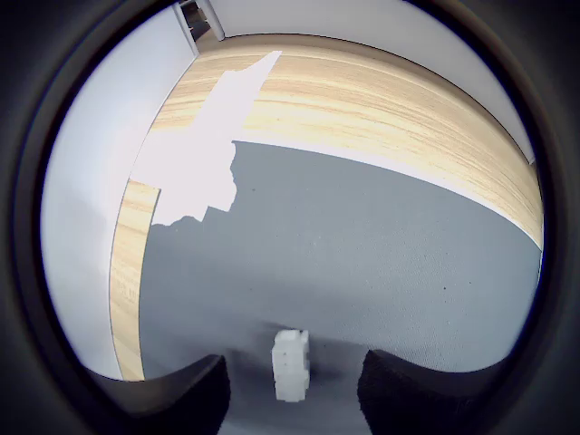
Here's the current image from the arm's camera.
Along the viewing direction, how far away is the white terminal near (290, 365)? Report lengths in mm.
73 millimetres.
Please report the distance between the lens and the grey mat near (381, 262). Report lengths in mm.
97 millimetres.
what is distance of the spot at pixel (244, 230) to the camera
Report lengths in mm.
105 millimetres.
Find the depth of the spot at pixel (233, 91). Report lengths in mm.
122 millimetres.
